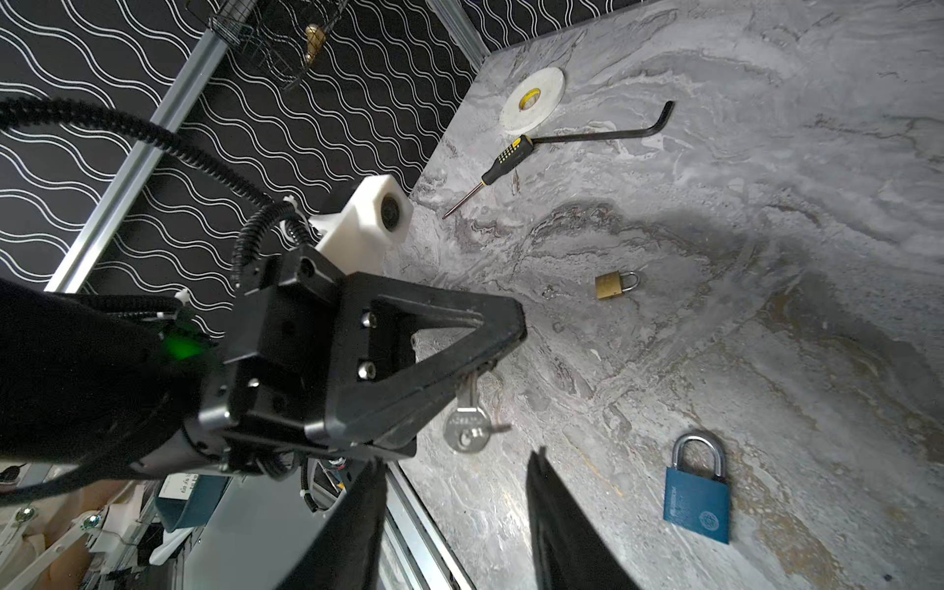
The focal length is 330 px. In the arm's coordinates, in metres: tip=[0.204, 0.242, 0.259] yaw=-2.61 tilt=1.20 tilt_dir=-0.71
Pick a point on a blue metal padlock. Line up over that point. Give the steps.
Blue metal padlock: at (696, 509)
Going straight down, the gripper lands at: (657, 511)
Offset right in the picture ~ 0.029 m
Offset up in the picture ~ -0.001 m
Picture right, in the arm's axes = (cos(yaw), sin(yaw)) = (cos(-2.61), sin(-2.61)) = (-0.862, -0.507)
Picture up, in the arm's axes = (-sin(yaw), cos(yaw)) = (0.507, -0.862)
Move = offset right * picture right + offset up * picture up = 0.029 * (-0.862, -0.507) + (-0.001) * (0.507, -0.862) = (-0.026, -0.014) m
Target = tip + move = (0.204, 0.242) + (-0.026, -0.014) = (0.178, 0.228) m
Length of the move = sqrt((-0.026)**2 + (-0.014)**2) = 0.030 m
Already lined up (within 0.02 m)? 0.030 >= 0.02, so no
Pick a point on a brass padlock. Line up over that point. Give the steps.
Brass padlock: at (611, 287)
Going straight down, the gripper lands at: (657, 511)
Offset right in the picture ~ 0.019 m (measured in the arm's xy plane; from this camera angle, the point appears left of the landing spot)
Offset up in the picture ~ 0.179 m
Picture right, in the arm's axes = (cos(yaw), sin(yaw)) = (cos(-2.61), sin(-2.61)) = (-0.862, -0.507)
Picture up, in the arm's axes = (-sin(yaw), cos(yaw)) = (0.507, -0.862)
Move = offset right * picture right + offset up * picture up = 0.019 * (-0.862, -0.507) + 0.179 * (0.507, -0.862) = (0.074, -0.164) m
Target = tip + move = (0.204, 0.242) + (0.074, -0.164) = (0.278, 0.078) m
Length of the move = sqrt(0.074**2 + (-0.164)**2) = 0.180 m
Already lined up (within 0.02 m)? 0.180 >= 0.02, so no
